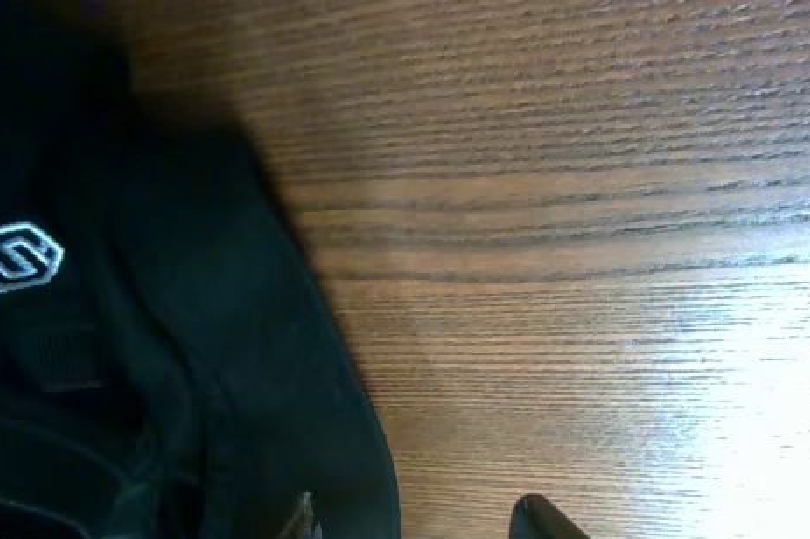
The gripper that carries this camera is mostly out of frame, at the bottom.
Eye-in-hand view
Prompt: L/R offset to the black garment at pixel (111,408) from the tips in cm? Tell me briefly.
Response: For the black garment: 8.3 cm left.

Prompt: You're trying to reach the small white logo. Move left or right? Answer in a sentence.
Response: That's left.

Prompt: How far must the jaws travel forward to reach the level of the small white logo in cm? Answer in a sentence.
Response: That'd be 5.3 cm.

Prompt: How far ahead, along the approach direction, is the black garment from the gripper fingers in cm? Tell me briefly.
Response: Close to 5.8 cm.

